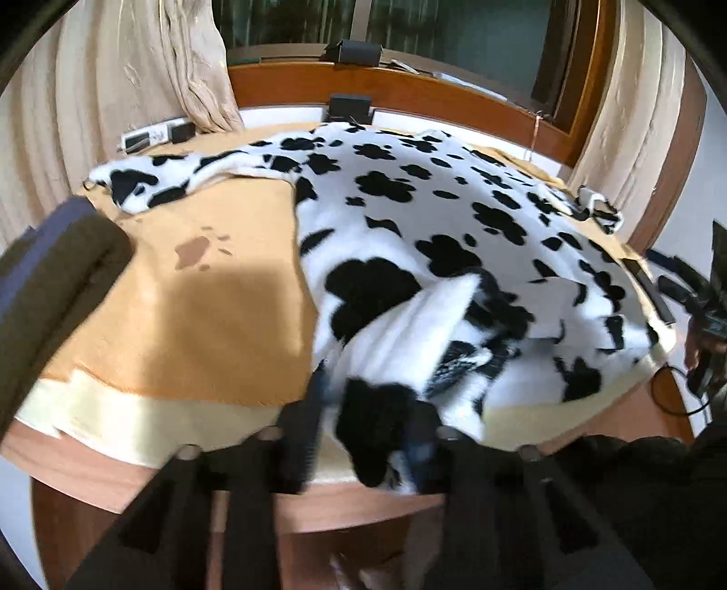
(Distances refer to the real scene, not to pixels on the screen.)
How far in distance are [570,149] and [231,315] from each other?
3.736 feet

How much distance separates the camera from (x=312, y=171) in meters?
0.32

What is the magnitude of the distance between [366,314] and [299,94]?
2.108 feet

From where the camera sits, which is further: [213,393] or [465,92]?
[465,92]

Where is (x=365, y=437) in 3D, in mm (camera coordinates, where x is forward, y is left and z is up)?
(97, -3, -48)

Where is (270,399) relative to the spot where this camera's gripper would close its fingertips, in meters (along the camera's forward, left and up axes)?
(0.012, 0.048, -0.015)

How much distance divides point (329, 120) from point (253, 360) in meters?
0.63

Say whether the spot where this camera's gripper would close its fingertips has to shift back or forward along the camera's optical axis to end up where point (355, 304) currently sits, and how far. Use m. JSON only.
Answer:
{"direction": "forward", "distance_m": 0.031}

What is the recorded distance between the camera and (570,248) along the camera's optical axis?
288 mm

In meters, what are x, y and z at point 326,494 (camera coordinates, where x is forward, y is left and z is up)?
(0.113, 0.016, -0.090)

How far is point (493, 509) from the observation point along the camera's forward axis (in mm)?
46

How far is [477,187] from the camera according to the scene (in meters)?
0.37

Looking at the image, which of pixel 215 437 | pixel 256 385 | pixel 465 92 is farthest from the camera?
pixel 465 92

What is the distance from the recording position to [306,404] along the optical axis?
0.09m

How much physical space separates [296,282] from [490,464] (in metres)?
0.17

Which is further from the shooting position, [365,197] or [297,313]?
[365,197]

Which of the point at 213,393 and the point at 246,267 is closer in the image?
the point at 213,393

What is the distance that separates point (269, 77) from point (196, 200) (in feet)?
1.47

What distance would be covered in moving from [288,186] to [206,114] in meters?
0.41

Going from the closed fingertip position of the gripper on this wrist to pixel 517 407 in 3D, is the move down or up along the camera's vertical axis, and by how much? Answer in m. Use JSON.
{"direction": "down", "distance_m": 0.028}

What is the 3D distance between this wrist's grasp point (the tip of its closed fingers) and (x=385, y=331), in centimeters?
3.1

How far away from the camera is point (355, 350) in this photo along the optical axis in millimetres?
120

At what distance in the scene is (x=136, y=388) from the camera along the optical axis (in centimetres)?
12.7

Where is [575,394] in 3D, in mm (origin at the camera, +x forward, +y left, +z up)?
(153, -159, -63)

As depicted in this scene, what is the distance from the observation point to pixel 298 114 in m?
0.56

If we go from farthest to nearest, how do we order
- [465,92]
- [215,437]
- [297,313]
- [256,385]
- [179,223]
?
[465,92], [179,223], [297,313], [256,385], [215,437]

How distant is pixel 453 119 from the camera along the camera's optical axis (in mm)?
608
